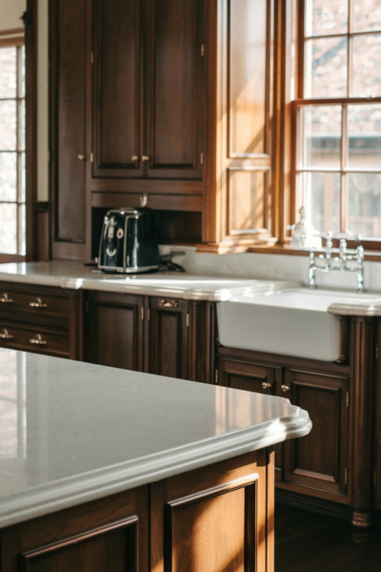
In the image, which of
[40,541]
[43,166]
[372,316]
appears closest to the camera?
[40,541]

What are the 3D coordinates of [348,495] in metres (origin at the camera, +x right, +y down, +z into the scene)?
(0.63, 0.84, 3.56)

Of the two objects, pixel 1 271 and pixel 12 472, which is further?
pixel 1 271

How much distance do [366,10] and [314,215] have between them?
3.30 feet

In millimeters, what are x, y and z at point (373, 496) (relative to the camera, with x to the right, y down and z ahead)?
(732, 839, 3553)

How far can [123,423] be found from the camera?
1.70m

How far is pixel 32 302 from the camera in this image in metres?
4.55

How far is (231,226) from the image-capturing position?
4273mm

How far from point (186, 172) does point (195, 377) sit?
1.06m

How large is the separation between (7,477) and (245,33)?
329 centimetres

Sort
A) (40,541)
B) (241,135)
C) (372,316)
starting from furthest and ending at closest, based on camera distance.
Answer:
1. (241,135)
2. (372,316)
3. (40,541)

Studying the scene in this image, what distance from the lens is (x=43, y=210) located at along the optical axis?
5.40 m

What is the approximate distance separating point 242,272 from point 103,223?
3.16 feet

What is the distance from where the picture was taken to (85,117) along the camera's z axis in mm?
4883

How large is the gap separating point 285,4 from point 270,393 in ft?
6.46

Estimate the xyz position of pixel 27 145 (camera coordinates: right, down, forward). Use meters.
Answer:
(-1.00, -0.86, 5.47)

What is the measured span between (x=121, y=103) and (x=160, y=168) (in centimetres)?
43

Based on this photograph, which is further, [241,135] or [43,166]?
[43,166]

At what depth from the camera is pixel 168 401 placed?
6.18 feet

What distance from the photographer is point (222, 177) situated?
13.8 feet

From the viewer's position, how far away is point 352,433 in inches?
139

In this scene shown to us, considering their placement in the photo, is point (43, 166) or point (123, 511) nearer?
point (123, 511)

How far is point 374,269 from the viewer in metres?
4.02
